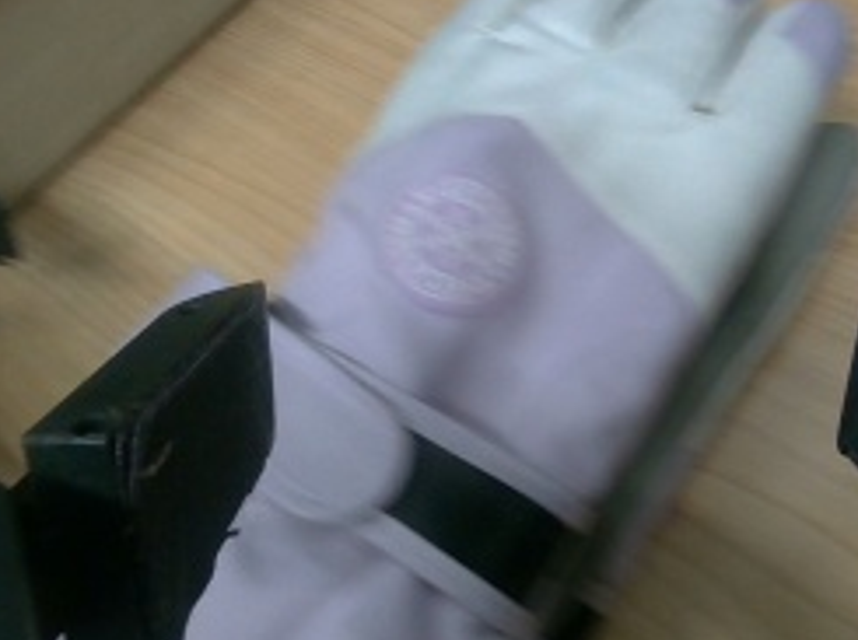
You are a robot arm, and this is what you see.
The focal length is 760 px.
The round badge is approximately 2.9 centimeters in width.
